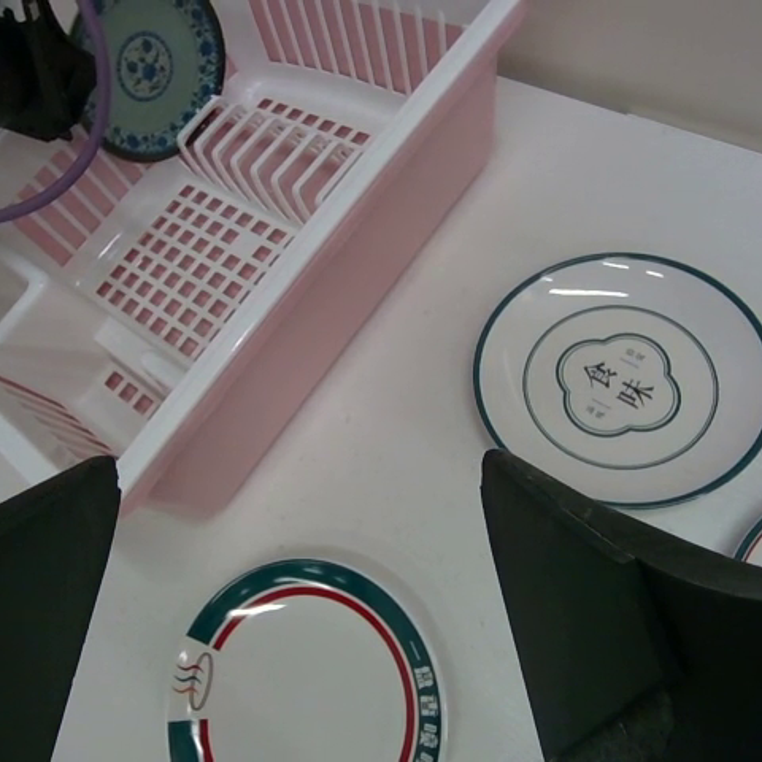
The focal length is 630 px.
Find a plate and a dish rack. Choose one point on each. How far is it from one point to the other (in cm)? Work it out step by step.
Plate: pixel (626, 372), depth: about 41.1 cm
Dish rack: pixel (156, 318), depth: about 53.2 cm
Difference across the image: about 34.4 cm
Depth difference = 53.2 - 41.1 = 12.1 cm
Straight-line distance = sqrt(difference across the image^2 + depth difference^2) = sqrt(34.4^2 + 12.1^2) = 36.5 cm
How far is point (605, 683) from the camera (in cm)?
8.5
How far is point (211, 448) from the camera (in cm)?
38.7
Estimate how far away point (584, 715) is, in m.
0.092
